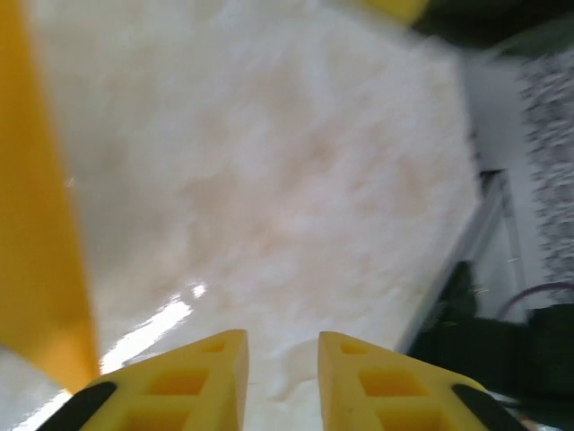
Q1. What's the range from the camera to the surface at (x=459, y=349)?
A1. Estimated at 28.3 cm.

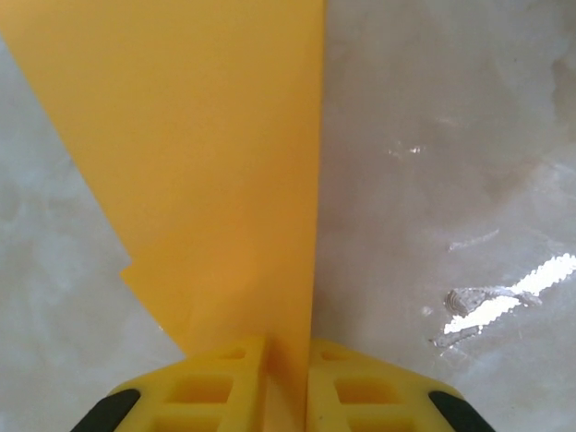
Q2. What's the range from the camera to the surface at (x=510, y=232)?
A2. Estimated at 9.0 cm.

